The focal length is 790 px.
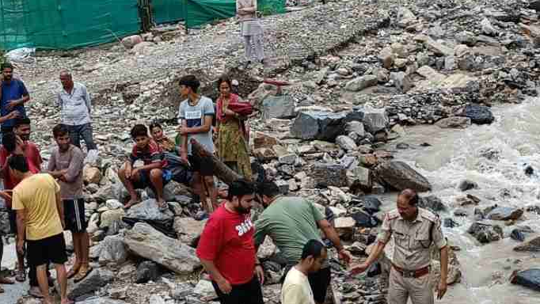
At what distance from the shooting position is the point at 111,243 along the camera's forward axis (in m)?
7.74

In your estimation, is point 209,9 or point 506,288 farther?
point 209,9

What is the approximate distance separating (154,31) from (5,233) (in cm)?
1263

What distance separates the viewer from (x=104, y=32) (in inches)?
787

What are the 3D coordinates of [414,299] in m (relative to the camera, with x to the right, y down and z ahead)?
(1.06, 1.09, 5.76)

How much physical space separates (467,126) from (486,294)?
5229 millimetres

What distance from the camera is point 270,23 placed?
19.1 metres

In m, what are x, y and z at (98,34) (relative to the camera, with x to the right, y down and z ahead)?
(-4.23, -2.90, 19.89)

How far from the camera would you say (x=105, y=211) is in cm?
872

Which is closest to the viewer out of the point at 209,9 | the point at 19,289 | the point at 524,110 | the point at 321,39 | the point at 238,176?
the point at 19,289

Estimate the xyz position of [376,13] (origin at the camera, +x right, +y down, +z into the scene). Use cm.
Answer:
(252, -329, 1875)

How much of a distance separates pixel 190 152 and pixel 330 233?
3.05 metres

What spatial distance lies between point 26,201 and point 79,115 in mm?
3670

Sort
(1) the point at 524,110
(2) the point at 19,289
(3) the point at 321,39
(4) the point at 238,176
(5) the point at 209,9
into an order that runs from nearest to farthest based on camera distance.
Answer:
(2) the point at 19,289 < (4) the point at 238,176 < (1) the point at 524,110 < (3) the point at 321,39 < (5) the point at 209,9

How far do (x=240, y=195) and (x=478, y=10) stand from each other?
13954 millimetres

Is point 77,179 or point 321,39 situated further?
point 321,39

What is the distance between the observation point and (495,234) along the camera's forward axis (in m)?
8.95

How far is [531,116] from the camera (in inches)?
503

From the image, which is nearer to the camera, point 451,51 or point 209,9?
point 451,51

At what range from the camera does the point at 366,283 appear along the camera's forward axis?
767cm

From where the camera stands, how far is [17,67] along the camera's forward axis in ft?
59.5

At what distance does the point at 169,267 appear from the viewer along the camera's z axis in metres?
7.44

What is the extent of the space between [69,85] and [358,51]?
8068mm
